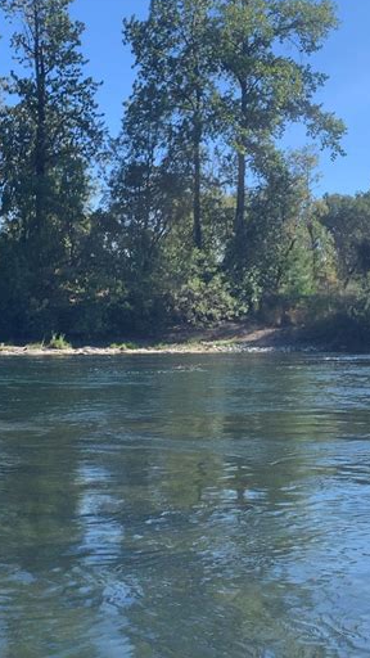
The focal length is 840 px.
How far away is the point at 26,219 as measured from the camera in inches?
1873

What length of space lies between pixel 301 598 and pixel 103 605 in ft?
4.31

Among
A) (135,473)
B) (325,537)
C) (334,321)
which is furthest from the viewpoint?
(334,321)

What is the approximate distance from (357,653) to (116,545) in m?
2.64

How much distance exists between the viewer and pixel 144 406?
1714 centimetres

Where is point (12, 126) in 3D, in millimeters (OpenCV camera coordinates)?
(-10043, -11767, 48507)

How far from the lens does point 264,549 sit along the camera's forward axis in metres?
6.79

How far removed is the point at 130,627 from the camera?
5119 millimetres

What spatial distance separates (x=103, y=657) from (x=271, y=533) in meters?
2.81

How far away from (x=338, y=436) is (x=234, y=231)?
3701 cm

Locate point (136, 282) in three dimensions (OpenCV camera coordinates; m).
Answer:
(-2.61, -2.55, 45.41)

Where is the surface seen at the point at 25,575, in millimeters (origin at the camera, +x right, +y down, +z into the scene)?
(-1150, 1770, 6139)

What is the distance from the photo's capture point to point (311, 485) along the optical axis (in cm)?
931

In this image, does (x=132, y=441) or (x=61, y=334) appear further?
(x=61, y=334)

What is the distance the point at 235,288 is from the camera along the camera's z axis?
4707 centimetres

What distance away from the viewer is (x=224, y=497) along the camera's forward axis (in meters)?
8.67

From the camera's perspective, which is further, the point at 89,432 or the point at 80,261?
the point at 80,261

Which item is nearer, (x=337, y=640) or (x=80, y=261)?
(x=337, y=640)

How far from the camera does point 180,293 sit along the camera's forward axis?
45.9 meters

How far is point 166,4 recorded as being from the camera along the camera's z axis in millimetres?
48916

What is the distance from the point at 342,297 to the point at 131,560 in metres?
37.1

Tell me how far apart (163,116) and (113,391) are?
30.7 metres

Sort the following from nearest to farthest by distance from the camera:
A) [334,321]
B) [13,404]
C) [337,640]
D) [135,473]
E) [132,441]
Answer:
[337,640], [135,473], [132,441], [13,404], [334,321]
